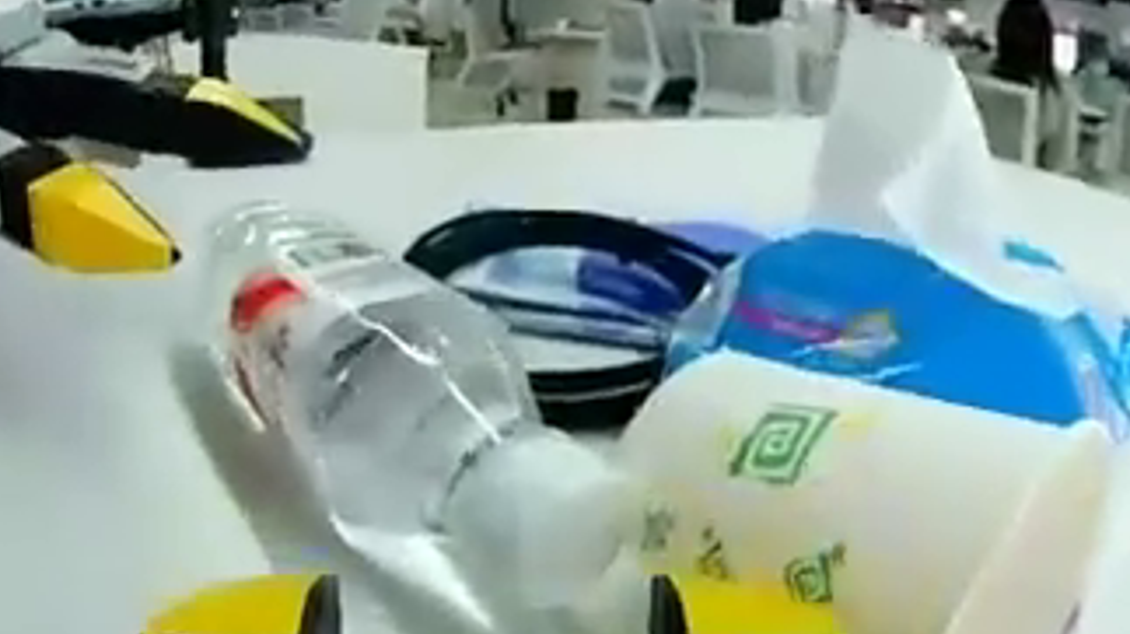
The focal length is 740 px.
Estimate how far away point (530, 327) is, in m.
0.292
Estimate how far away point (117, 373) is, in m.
0.241
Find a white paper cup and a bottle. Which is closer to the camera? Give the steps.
White paper cup: pixel (946, 520), depth: about 8.6 cm
Bottle: pixel (386, 376), depth: about 16.2 cm
Comparison: 8.6 < 16.2
Closer to the camera: white paper cup
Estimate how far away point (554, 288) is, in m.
0.306
